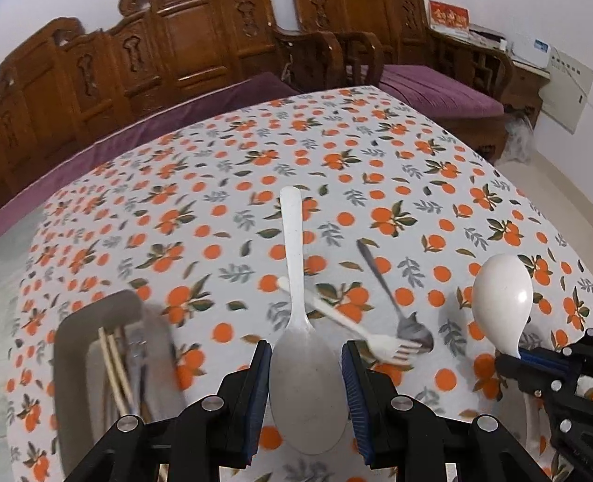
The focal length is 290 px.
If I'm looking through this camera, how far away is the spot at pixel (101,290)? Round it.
The camera is 30 cm from the spot at pixel (101,290).
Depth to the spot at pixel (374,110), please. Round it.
Its depth is about 54 cm.
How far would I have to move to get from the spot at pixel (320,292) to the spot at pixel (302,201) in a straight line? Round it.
My estimate is 13 cm.
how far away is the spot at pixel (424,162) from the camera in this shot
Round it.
40 cm, roughly.
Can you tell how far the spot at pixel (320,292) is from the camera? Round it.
Around 27 cm.
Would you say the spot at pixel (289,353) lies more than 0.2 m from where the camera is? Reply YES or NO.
NO
